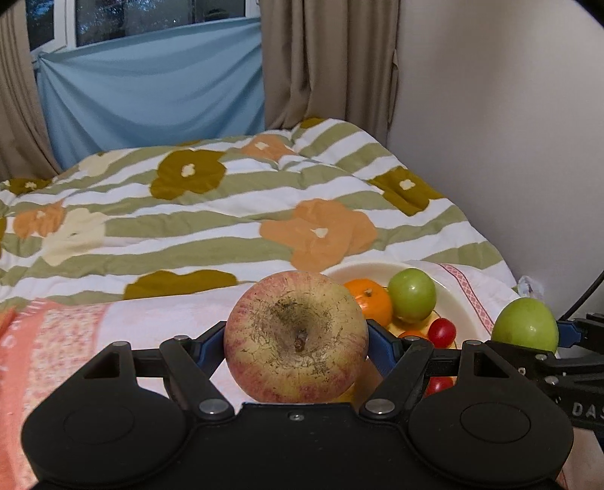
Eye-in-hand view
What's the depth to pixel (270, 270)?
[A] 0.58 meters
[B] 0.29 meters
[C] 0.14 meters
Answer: A
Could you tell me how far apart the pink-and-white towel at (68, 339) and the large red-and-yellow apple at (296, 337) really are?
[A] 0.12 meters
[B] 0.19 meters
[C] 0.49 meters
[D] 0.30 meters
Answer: D
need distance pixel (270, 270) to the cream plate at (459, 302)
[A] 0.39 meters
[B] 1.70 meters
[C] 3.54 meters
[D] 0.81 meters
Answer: A
